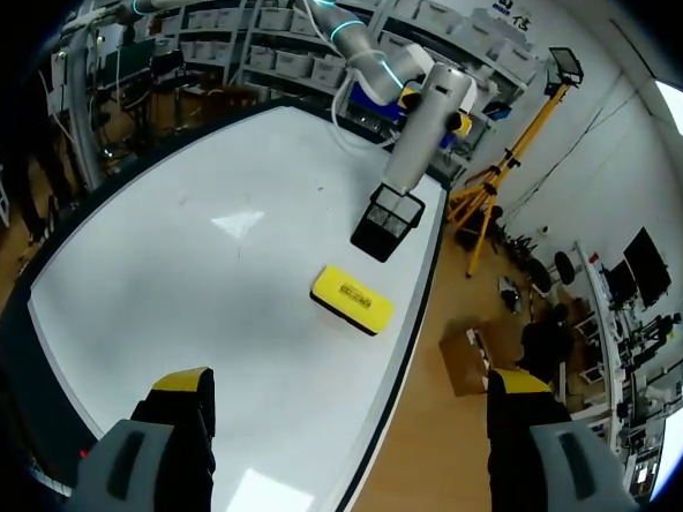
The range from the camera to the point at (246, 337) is 26.8 centimeters.
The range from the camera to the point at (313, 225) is 40.9 centimeters.
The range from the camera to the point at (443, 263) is 167.8 centimeters.
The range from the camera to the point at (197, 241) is 32.2 centimeters.
